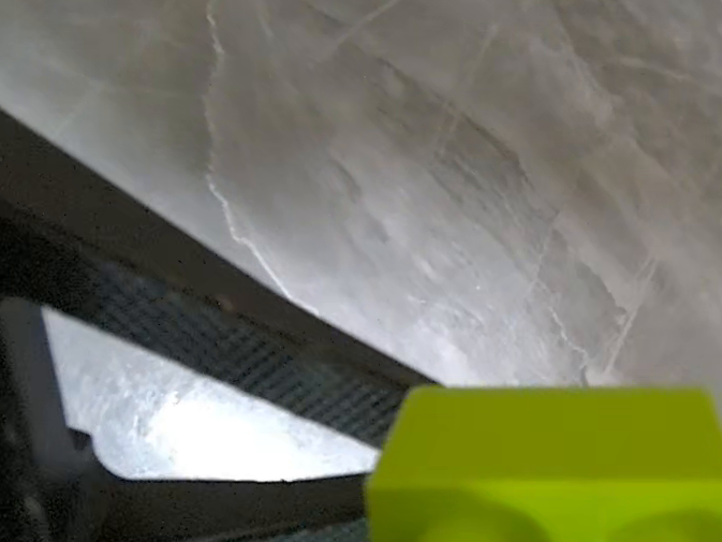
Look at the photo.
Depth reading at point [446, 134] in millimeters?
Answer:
Around 163 millimeters.
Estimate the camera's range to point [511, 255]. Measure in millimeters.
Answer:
Close to 161 millimeters.
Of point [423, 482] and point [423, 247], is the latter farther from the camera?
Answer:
yep
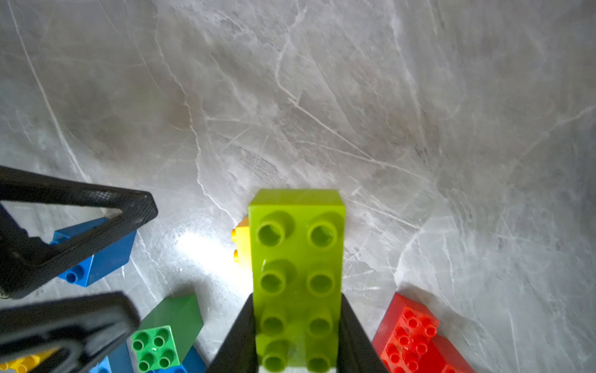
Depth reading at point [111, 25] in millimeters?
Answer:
Around 172 millimeters.
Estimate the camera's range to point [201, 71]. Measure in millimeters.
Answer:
Close to 174 millimeters.
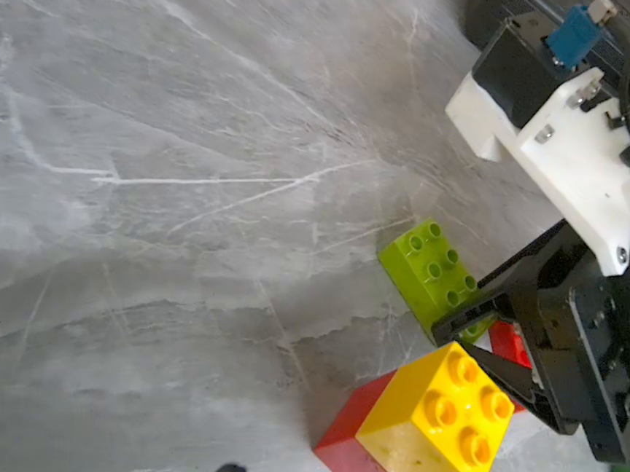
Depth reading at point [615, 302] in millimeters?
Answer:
Around 159 millimeters.
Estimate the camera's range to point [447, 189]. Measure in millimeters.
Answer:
Close to 303 millimeters.
